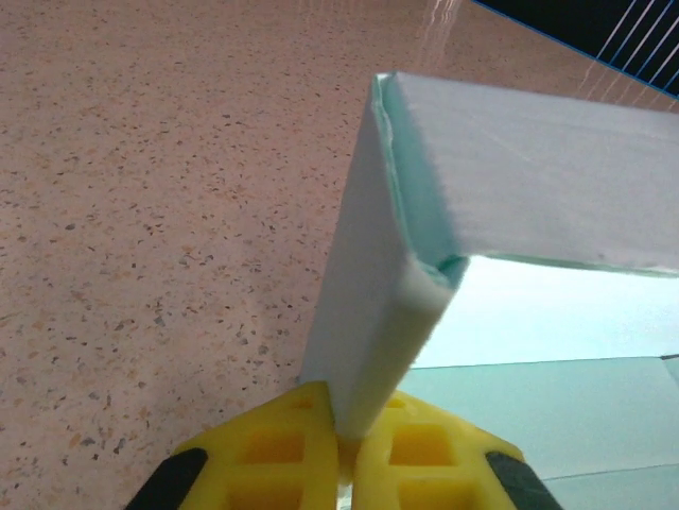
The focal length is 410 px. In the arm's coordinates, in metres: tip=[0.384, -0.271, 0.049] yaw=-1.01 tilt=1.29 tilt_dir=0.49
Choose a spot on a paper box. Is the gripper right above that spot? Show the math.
Paper box: at (507, 233)
Going straight down, the gripper lands at: (345, 406)
Offset right in the picture ≈ 0.005 m
Offset up in the picture ≈ -0.007 m (as if seen from straight overhead; perspective puts the point's pixel above the landing spot)
Picture right, in the arm's axes = (cos(yaw), sin(yaw)) = (cos(-1.01), sin(-1.01)) = (0.532, -0.847)
Picture up, in the arm's axes = (-sin(yaw), cos(yaw)) = (0.847, 0.532)
Move = offset right · picture right + offset up · picture up = 0.005 · (0.532, -0.847) + (-0.007) · (0.847, 0.532) = (-0.003, -0.008) m
Goal = tip + move = (0.384, -0.271) + (-0.003, -0.008) = (0.381, -0.279) m
Distance to move = √((-0.003)² + (-0.008)²) = 0.009 m
Lined up (within 0.02 m)? 0.009 < 0.02, so yes
